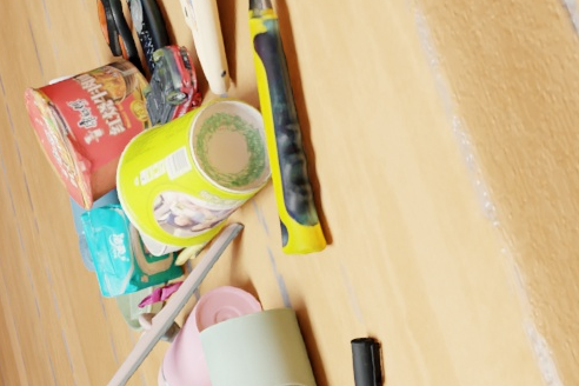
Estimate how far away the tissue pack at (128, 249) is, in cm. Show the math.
Edges: (114, 203), (142, 290)
Physical size across the line of sight ~ 9.6 cm
Size in pixels = sqrt((142 - 114)**2 + (290 - 203)**2) = 91 px
Focal length ~ 1080 px
Depth = focal length * physical size / size in pixels = 1080 * 9.6 / 91 = 113.9 cm
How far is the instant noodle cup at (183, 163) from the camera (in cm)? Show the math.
Edges: (116, 172), (270, 172)
Physical size across the line of sight ~ 12.8 cm
Size in pixels = 270 - 116 = 154 px
Depth = focal length * physical size / size in pixels = 1080 * 12.8 / 154 = 89.8 cm
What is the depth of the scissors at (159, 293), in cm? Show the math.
Edges: (137, 305), (180, 286)
Physical size across the line of sight ~ 5.0 cm
Size in pixels = sqrt((180 - 137)**2 + (305 - 286)**2) = 47 px
Depth = focal length * physical size / size in pixels = 1080 * 5.0 / 47 = 114.9 cm
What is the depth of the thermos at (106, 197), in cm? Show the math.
Edges: (59, 78), (92, 271)
Physical size across the line of sight ~ 22.0 cm
Size in pixels = sqrt((92 - 59)**2 + (271 - 78)**2) = 196 px
Depth = focal length * physical size / size in pixels = 1080 * 22.0 / 196 = 121.2 cm
